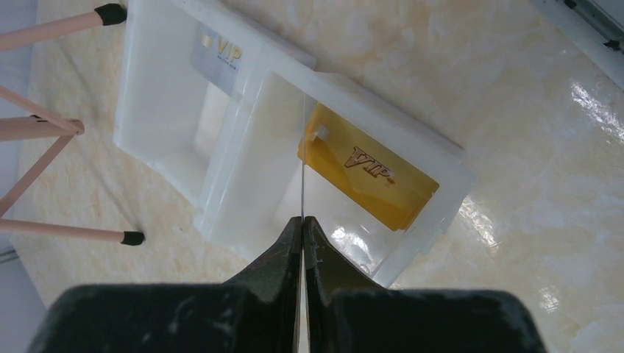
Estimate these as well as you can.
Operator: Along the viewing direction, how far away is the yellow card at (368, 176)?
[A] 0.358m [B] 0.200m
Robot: B
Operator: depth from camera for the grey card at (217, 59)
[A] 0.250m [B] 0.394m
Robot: A
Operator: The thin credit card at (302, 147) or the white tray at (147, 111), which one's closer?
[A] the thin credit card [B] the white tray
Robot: A
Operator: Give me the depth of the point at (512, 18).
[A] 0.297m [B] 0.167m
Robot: B
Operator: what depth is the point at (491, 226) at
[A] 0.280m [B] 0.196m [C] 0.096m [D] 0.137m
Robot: B
